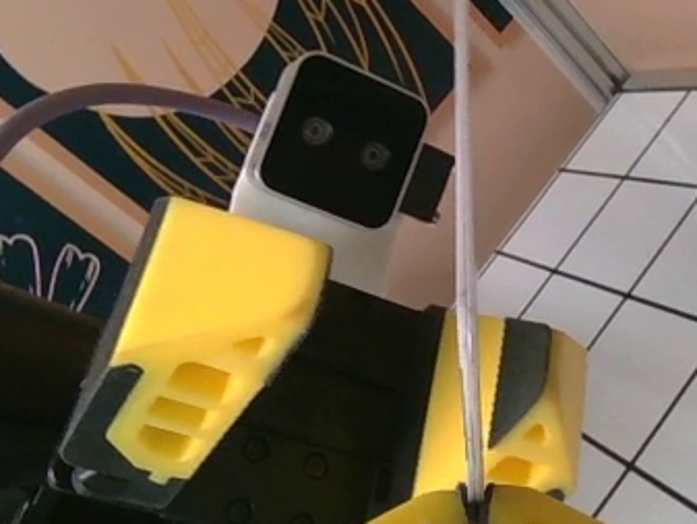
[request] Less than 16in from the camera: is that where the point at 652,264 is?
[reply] No
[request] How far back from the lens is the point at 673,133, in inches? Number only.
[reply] 25.4
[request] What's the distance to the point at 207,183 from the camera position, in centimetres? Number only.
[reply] 75.2
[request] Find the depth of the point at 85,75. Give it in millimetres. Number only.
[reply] 711
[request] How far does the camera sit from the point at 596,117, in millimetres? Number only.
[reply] 830
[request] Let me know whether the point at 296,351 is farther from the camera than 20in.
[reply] No
